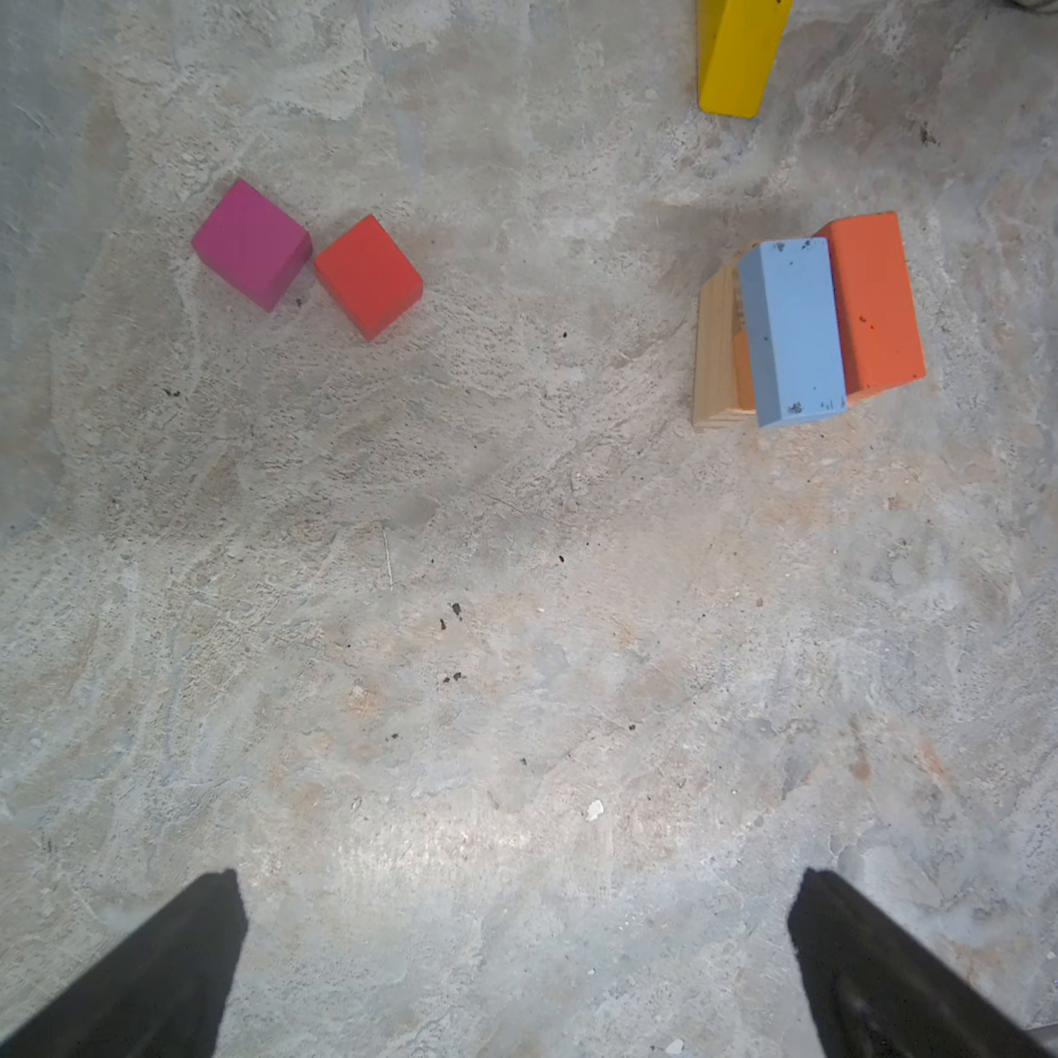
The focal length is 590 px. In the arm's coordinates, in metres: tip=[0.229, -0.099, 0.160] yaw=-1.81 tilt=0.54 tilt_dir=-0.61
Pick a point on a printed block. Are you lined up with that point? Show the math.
Printed block: at (368, 273)
Where the gripper would land: (431, 708)
Error right in the picture ≈ -0.026 m
Error up in the picture ≈ 0.159 m
Picture right, in the arm's axes = (cos(yaw), sin(yaw)) = (cos(-1.81), sin(-1.81)) = (-0.237, -0.972)
Picture up, in the arm's axes = (-sin(yaw), cos(yaw)) = (0.972, -0.237)
Move = error right × picture right + error up × picture up = -0.026 × (-0.237, -0.972) + 0.159 × (0.972, -0.237) = (0.161, -0.012) m
New position = tip + move = (0.229, -0.099) + (0.161, -0.012) = (0.390, -0.111) m
Length of the move = √(0.161² + (-0.012)²) = 0.161 m
Lined up (within 0.02 m)? 0.161 ≥ 0.02, so no
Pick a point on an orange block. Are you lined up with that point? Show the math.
Orange block: at (868, 251)
Where the gripper would land: (431, 708)
Error right in the picture ≈ 0.157 m
Error up in the picture ≈ 0.165 m
Picture right, in the arm's axes = (cos(yaw), sin(yaw)) = (cos(-1.81), sin(-1.81)) = (-0.237, -0.972)
Picture up, in the arm's axes = (-sin(yaw), cos(yaw)) = (0.972, -0.237)
Move = error right × picture right + error up × picture up = 0.157 × (-0.237, -0.972) + 0.165 × (0.972, -0.237) = (0.123, -0.192) m
New position = tip + move = (0.229, -0.099) + (0.123, -0.192) = (0.352, -0.291) m
Length of the move = √(0.123² + (-0.192)²) = 0.228 m
Lined up (within 0.02 m)? 0.228 ≥ 0.02, so no
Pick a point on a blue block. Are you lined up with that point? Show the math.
Blue block: at (791, 328)
Where the gripper would land: (431, 708)
Error right in the picture ≈ 0.124 m
Error up in the picture ≈ 0.135 m
Picture right, in the arm's axes = (cos(yaw), sin(yaw)) = (cos(-1.81), sin(-1.81)) = (-0.237, -0.972)
Picture up, in the arm's axes = (-sin(yaw), cos(yaw)) = (0.972, -0.237)
Move = error right × picture right + error up × picture up = 0.124 × (-0.237, -0.972) + 0.135 × (0.972, -0.237) = (0.102, -0.153) m
New position = tip + move = (0.229, -0.099) + (0.102, -0.153) = (0.331, -0.252) m
Length of the move = √(0.102² + (-0.153)²) = 0.184 m
Lined up (within 0.02 m)? 0.184 ≥ 0.02, so no
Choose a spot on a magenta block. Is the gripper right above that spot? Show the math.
Magenta block: at (250, 240)
Where the gripper would land: (431, 708)
Error right in the picture ≈ -0.068 m
Error up in the picture ≈ 0.167 m
Picture right, in the arm's axes = (cos(yaw), sin(yaw)) = (cos(-1.81), sin(-1.81)) = (-0.237, -0.972)
Picture up, in the arm's axes = (-sin(yaw), cos(yaw)) = (0.972, -0.237)
Move = error right × picture right + error up × picture up = -0.068 × (-0.237, -0.972) + 0.167 × (0.972, -0.237) = (0.178, 0.027) m
New position = tip + move = (0.229, -0.099) + (0.178, 0.027) = (0.407, -0.072) m
Length of the move = √(0.178² + 0.027²) = 0.180 m
Lined up (within 0.02 m)? 0.180 ≥ 0.02, so no
